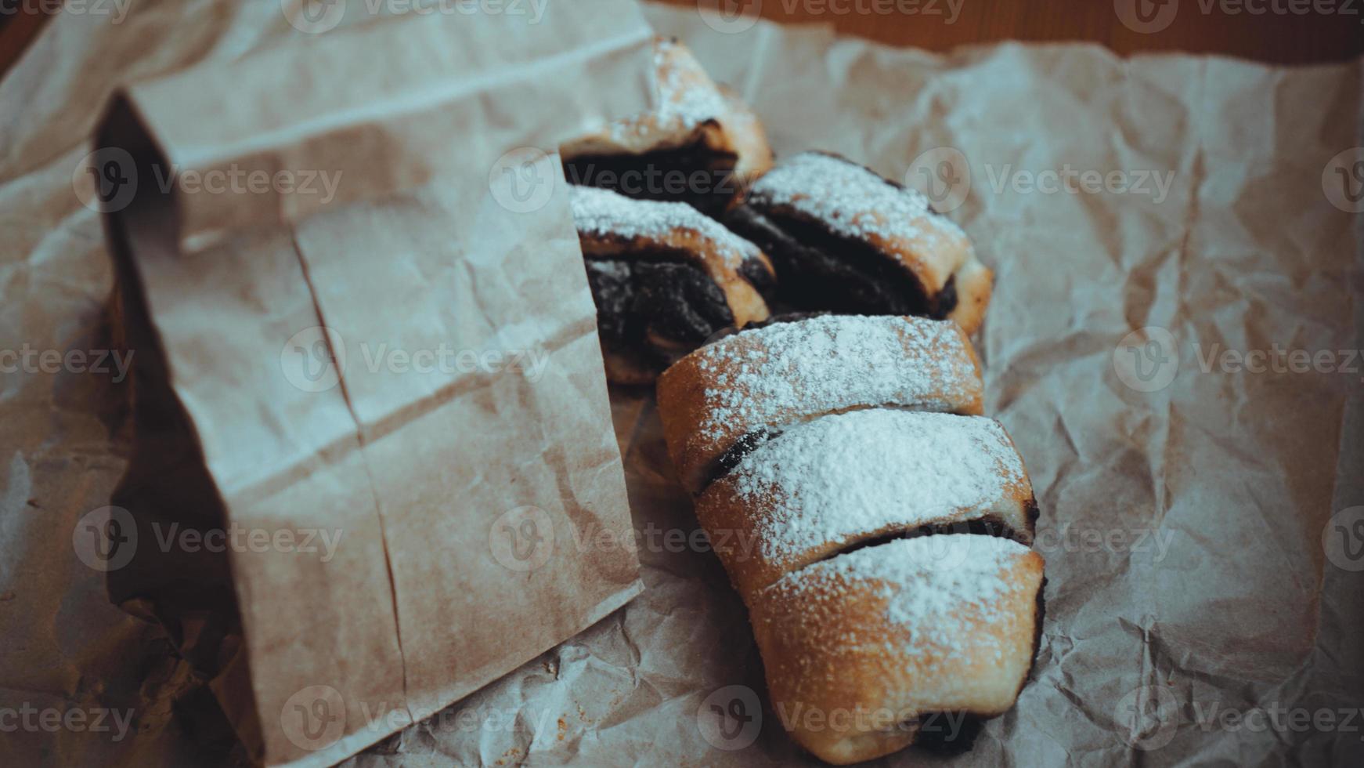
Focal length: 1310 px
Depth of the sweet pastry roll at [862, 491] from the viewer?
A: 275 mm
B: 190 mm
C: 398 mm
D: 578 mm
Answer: A
